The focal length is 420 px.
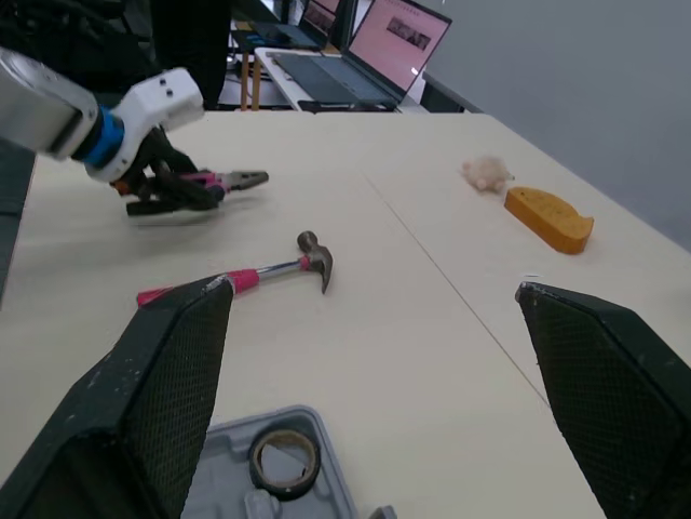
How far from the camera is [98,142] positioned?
1.137 feet

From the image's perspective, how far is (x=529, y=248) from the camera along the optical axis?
0.517 m

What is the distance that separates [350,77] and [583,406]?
1128 mm

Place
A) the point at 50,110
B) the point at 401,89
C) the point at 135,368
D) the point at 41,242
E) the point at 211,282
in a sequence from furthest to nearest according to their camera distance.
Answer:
1. the point at 401,89
2. the point at 41,242
3. the point at 50,110
4. the point at 211,282
5. the point at 135,368

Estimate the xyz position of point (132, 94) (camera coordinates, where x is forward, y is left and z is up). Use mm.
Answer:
(365, 189, 148)

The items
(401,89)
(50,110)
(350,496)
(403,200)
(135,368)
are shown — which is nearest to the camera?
(135,368)

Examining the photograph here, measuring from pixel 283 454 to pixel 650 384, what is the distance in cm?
24.3

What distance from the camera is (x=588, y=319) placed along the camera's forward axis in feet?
0.245

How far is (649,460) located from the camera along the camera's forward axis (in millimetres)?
62

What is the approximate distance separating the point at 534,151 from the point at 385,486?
673mm

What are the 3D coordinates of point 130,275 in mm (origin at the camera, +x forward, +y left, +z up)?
(370, 193, -11)

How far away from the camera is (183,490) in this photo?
71mm

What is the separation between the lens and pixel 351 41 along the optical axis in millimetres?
1181

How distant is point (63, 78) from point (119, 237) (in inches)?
5.64

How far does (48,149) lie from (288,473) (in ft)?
0.982

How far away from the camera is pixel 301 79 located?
1.019 meters

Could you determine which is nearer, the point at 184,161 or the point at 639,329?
the point at 639,329

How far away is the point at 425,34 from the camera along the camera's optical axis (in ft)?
3.282

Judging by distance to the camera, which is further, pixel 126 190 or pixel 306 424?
pixel 126 190

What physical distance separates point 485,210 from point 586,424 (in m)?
0.523

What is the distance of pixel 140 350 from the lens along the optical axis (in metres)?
0.064

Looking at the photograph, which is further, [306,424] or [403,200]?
[403,200]

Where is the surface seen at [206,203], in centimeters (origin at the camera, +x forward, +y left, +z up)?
(41.7, 14.0, 5.9)
